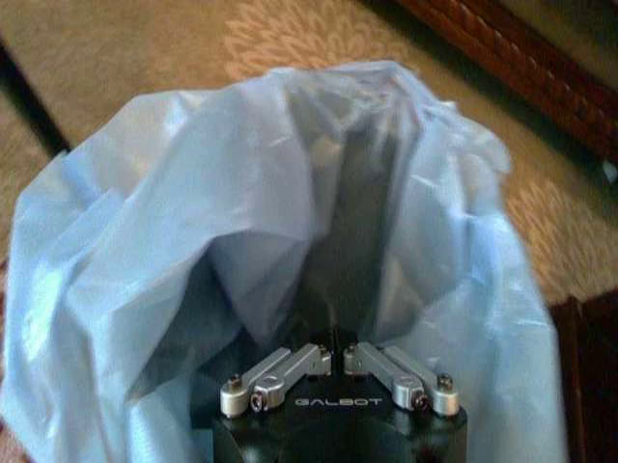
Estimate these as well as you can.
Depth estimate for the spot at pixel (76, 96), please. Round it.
43 centimetres
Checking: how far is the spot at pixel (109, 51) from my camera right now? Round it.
48 centimetres
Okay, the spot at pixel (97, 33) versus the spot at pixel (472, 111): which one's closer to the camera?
the spot at pixel (97, 33)
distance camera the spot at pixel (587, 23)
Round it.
56 centimetres
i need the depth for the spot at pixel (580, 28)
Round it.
57 centimetres
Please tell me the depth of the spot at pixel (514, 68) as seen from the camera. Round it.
63 centimetres
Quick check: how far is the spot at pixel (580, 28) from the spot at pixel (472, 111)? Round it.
21 centimetres
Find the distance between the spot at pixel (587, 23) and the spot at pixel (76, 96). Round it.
84 centimetres
